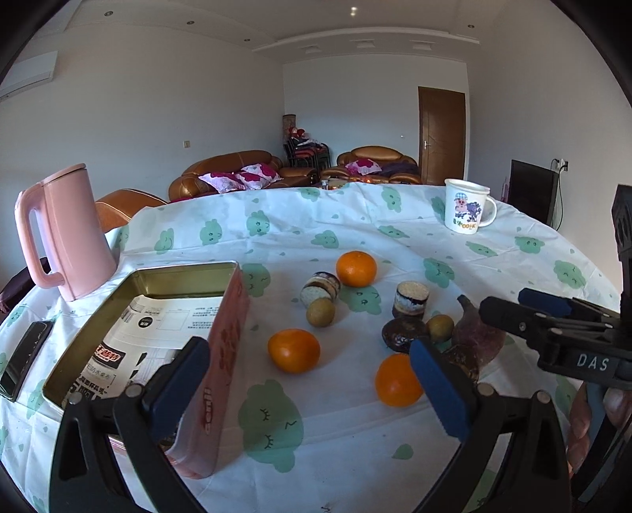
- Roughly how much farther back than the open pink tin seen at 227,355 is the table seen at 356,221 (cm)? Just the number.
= 28.7
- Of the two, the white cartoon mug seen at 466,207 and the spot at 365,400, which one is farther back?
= white cartoon mug seen at 466,207
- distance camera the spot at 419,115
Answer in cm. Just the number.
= 329.8
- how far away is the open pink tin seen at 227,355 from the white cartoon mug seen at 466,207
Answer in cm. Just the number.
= 45.8
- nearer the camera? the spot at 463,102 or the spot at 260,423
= spot at 260,423
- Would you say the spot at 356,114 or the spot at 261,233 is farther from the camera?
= spot at 356,114
